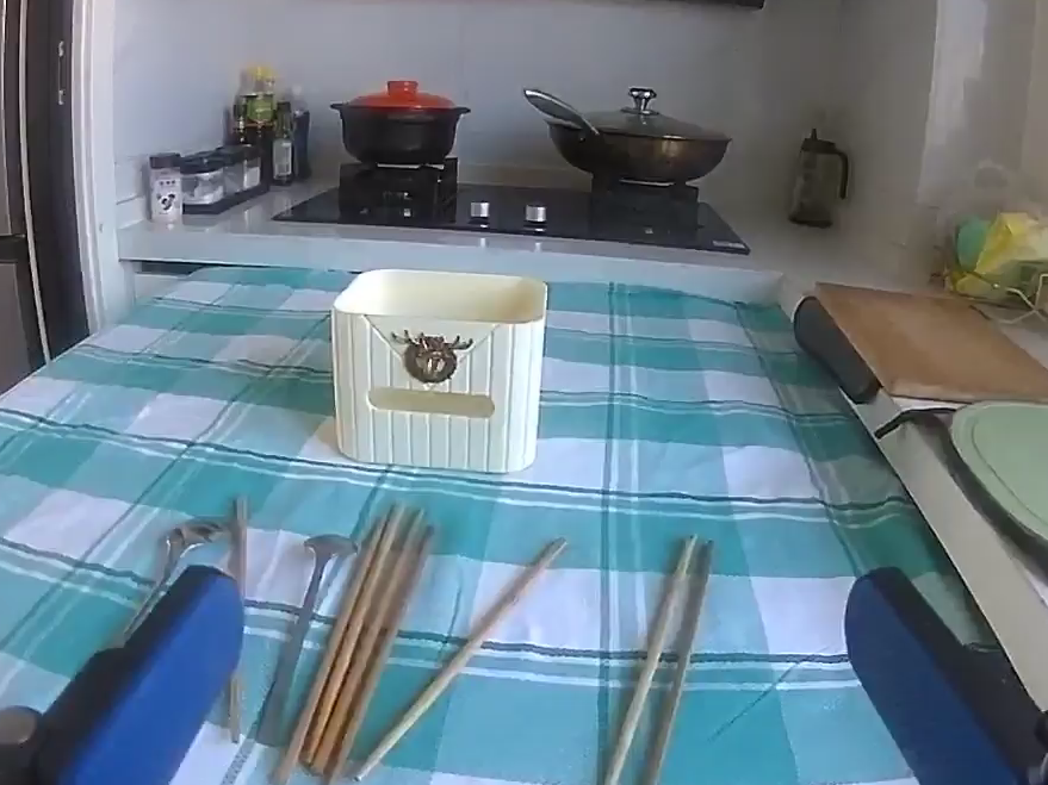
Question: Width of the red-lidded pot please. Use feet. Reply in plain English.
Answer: Roughly 0.7 feet.

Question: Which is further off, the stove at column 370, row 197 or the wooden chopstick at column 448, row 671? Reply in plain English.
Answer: The stove.

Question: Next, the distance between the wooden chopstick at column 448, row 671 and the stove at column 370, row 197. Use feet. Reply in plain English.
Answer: It comes to 3.3 feet.

